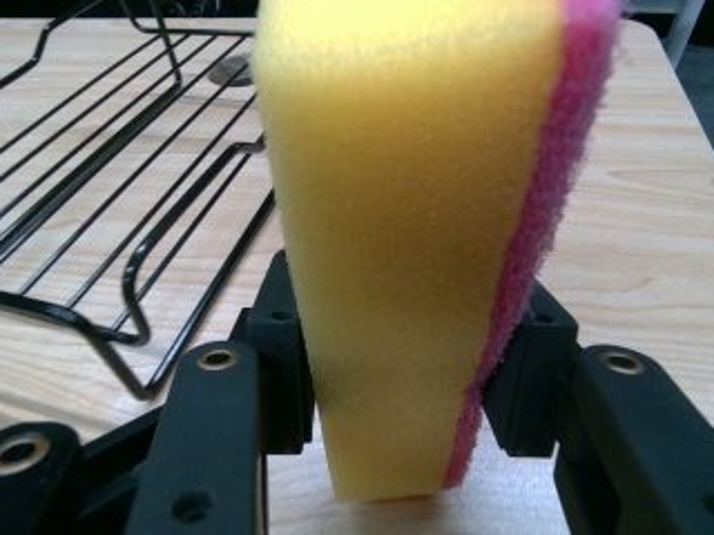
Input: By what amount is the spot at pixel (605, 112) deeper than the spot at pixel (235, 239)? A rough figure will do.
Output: 5 centimeters
